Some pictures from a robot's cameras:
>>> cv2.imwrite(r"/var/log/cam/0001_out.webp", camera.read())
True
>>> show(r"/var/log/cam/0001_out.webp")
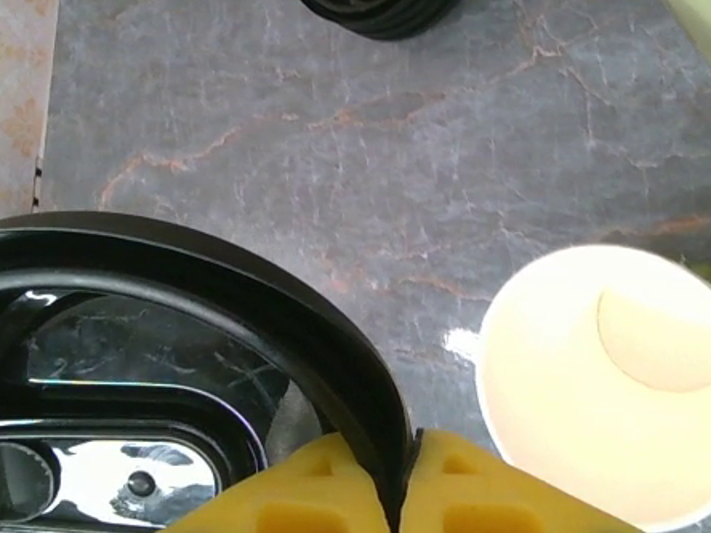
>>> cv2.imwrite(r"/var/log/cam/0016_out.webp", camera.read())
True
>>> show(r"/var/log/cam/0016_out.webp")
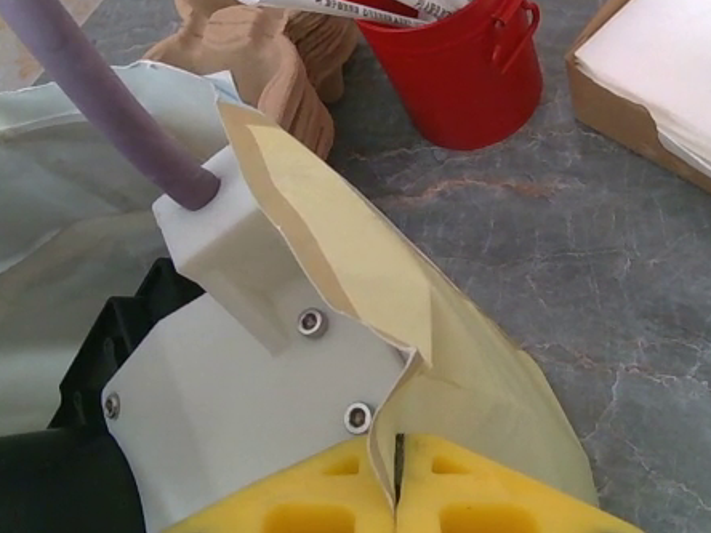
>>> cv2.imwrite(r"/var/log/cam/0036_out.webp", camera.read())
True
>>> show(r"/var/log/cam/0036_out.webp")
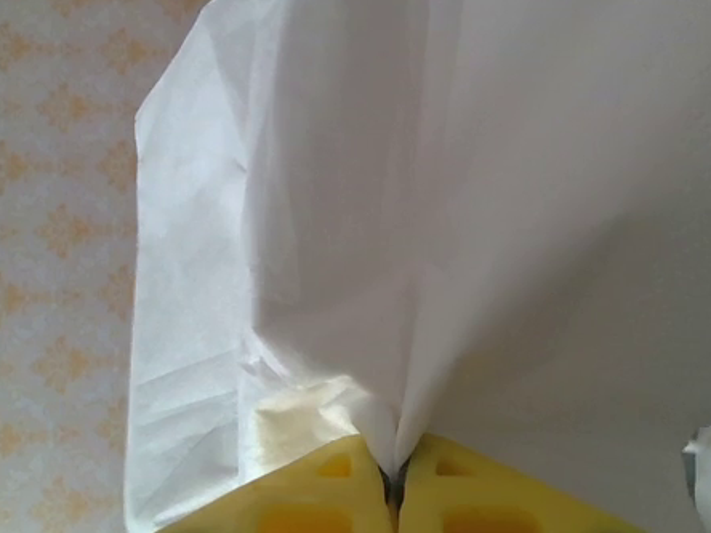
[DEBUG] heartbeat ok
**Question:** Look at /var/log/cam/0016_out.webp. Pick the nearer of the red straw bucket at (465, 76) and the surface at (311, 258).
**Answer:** surface at (311, 258)

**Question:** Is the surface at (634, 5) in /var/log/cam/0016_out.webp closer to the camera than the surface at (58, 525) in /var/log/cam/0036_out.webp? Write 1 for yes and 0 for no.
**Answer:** 1

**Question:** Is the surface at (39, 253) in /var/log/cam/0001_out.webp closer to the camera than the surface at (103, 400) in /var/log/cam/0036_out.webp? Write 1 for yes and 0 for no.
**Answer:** 1

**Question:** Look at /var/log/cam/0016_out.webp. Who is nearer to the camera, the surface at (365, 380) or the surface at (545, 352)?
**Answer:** surface at (365, 380)

